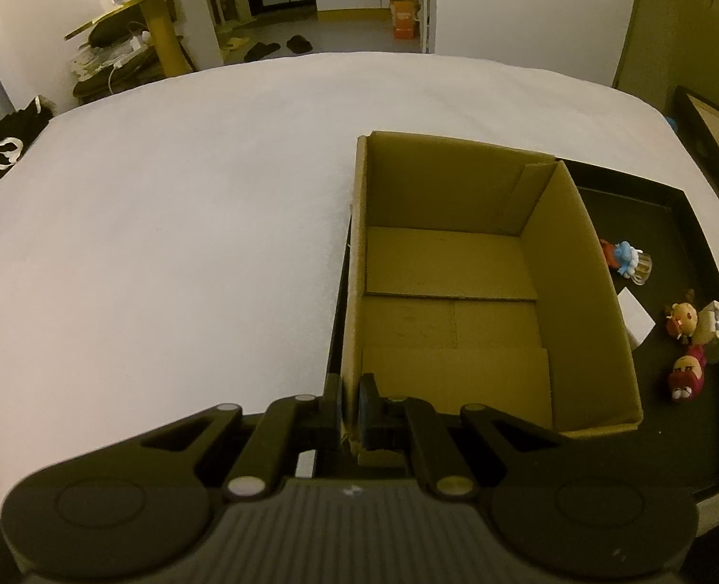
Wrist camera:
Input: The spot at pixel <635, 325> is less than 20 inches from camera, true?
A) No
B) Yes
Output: B
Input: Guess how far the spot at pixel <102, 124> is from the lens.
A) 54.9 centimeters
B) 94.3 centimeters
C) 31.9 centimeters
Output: A
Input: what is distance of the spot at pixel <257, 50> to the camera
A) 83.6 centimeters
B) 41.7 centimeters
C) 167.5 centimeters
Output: C
